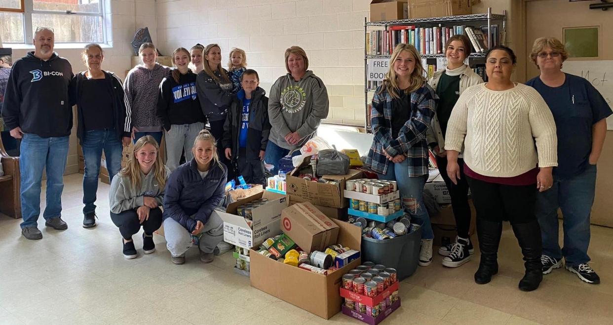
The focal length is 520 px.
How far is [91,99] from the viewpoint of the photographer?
13.9ft

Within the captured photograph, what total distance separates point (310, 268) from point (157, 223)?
4.62 feet

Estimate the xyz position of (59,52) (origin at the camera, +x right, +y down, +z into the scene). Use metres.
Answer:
(-3.01, -1.35, 6.40)

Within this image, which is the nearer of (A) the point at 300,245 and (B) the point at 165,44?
(A) the point at 300,245

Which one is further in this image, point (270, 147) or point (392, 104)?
point (270, 147)

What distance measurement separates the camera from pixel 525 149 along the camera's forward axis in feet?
9.27

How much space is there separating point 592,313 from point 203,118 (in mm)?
3231

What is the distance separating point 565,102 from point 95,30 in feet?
19.6

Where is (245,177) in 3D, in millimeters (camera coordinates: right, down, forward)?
(-526, 128, 4523)

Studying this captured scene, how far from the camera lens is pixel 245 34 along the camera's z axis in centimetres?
629

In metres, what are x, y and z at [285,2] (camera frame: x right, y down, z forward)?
(-0.23, -1.79, 5.84)

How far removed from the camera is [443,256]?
3615mm

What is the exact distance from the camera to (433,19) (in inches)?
170

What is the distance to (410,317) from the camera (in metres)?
2.80

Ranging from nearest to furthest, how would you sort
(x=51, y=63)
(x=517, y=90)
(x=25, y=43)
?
(x=517, y=90), (x=51, y=63), (x=25, y=43)

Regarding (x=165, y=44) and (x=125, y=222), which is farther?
(x=165, y=44)

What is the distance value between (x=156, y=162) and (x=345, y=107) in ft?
7.75

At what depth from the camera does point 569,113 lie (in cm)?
298

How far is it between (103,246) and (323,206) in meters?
1.76

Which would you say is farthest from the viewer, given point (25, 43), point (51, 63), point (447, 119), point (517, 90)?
point (25, 43)

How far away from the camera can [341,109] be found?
556 centimetres

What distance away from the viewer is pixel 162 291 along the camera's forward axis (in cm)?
319

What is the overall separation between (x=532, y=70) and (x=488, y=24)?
0.64 meters
